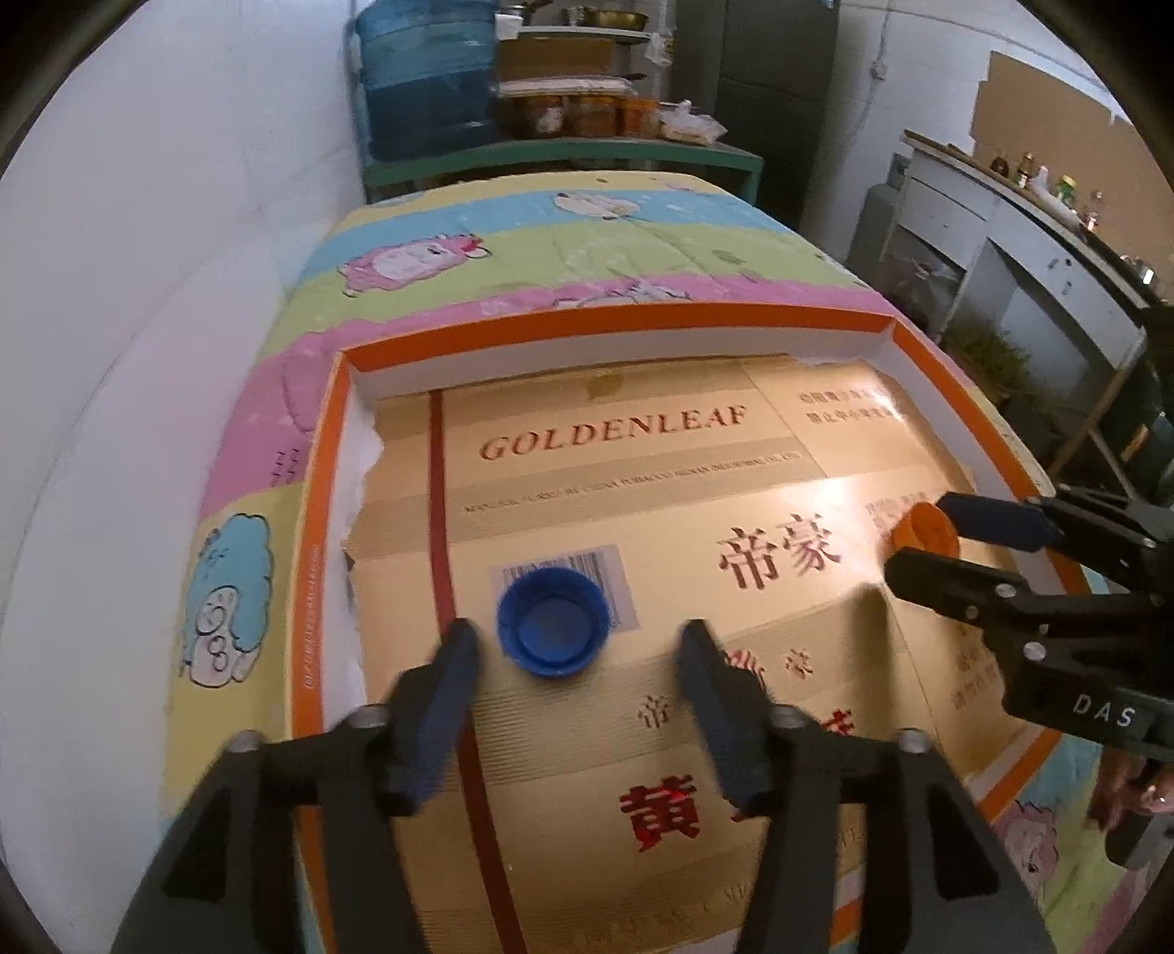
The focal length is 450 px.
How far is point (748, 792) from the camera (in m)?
0.061
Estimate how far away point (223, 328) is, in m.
0.194
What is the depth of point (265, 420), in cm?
18.6
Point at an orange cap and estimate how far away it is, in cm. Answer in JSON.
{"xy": [923, 528], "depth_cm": 13.9}
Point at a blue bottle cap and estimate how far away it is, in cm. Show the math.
Pixel: (552, 614)
Edge pixels: (502, 596), (601, 645)
Apparent size = √((601 - 502)² + (645 - 596)²) = 110 px
Physical size ≈ 2.9 cm
Distance from the camera = focal length · physical size / apparent size = 450 · 2.9 / 110 = 11.9 cm
